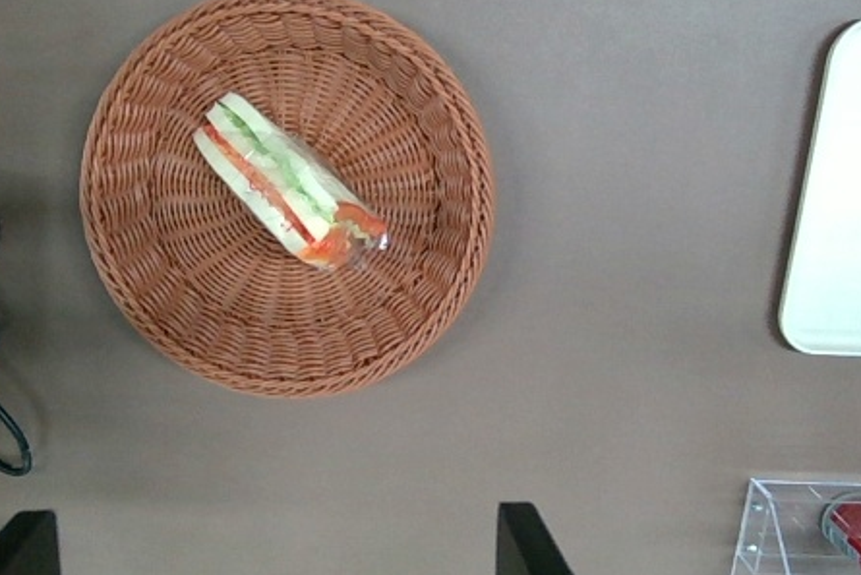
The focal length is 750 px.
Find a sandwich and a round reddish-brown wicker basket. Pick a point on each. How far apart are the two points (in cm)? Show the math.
Sandwich: pixel (291, 181), depth ≈ 47.9 cm
Round reddish-brown wicker basket: pixel (157, 291), depth ≈ 56.8 cm
Offset in the image plane ≈ 13.4 cm
Depth offset = 56.8 − 47.9 = 8.9 cm
Total distance = √(offset in the image plane² + depth offset²) = √(13.4² + 8.9²) = 16.1 cm
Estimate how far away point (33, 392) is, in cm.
62.1
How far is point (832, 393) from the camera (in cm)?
62.7
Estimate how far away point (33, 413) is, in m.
0.626
